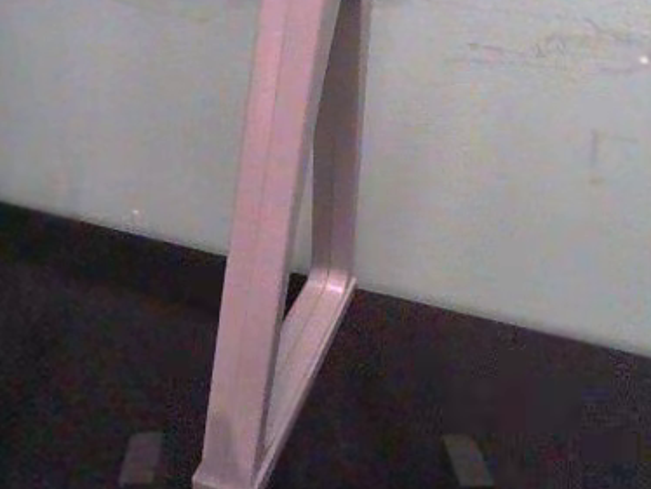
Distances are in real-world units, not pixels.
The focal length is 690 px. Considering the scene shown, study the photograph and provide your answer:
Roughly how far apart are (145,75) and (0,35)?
9.9 centimetres

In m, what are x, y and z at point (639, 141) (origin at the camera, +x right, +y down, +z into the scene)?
(0.148, -0.049, 0.336)

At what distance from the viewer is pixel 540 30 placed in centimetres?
32.5

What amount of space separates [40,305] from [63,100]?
13.3 centimetres

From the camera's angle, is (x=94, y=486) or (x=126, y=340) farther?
(x=126, y=340)

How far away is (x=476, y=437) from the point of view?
0.31 metres

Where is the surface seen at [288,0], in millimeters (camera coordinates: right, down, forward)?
(-12, -76, 212)

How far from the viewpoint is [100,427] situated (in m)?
0.29

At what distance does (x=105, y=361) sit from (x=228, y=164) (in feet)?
0.45

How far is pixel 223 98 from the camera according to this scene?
0.39m

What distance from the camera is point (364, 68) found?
301mm

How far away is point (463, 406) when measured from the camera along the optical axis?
32.5cm

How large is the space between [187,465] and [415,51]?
0.22 meters

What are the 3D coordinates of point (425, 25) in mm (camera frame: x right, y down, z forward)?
(48, -107, 337)

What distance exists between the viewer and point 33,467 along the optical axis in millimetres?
270

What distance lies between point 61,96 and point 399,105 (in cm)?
20.9

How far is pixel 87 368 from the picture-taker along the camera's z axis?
0.32 meters

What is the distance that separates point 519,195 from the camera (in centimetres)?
36.2

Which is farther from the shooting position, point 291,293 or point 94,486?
point 291,293

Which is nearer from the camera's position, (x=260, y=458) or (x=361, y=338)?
(x=260, y=458)

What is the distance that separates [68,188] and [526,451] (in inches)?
12.50
